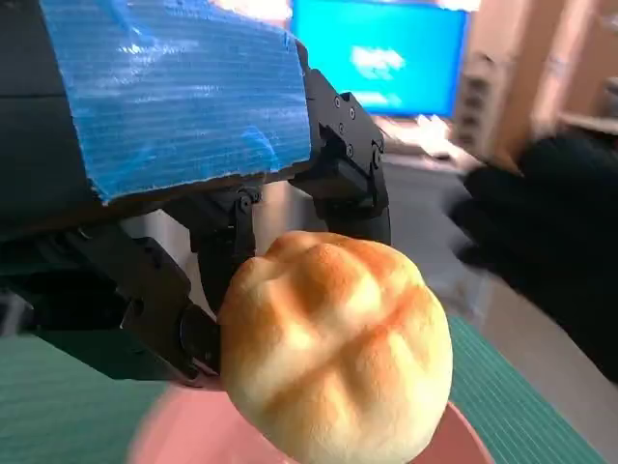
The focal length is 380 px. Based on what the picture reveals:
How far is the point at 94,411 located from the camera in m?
0.32

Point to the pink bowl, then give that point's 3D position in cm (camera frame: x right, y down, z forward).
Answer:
(183, 434), at (-7.5, 12.1, 22.7)

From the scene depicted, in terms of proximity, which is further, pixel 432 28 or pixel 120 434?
pixel 432 28

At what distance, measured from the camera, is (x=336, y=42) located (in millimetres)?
1160

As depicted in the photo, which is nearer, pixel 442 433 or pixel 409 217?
pixel 442 433

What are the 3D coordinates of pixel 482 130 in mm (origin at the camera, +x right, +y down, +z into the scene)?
(2010, -1190, 4338)

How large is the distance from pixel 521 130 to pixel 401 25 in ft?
10.32

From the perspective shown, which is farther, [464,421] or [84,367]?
[84,367]

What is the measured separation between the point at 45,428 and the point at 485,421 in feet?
1.26

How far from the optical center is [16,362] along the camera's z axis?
14.47 inches

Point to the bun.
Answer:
(334,353)

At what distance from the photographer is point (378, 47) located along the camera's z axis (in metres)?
1.18

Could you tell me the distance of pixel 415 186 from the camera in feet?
3.37

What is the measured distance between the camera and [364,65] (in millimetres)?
1201

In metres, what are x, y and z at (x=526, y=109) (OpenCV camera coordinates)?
(2.121, -1.206, 3.635)

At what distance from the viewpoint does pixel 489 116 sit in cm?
426.3

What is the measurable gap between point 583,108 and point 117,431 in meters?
3.48

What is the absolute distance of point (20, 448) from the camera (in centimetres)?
28.8

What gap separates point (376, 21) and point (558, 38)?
3.00 meters
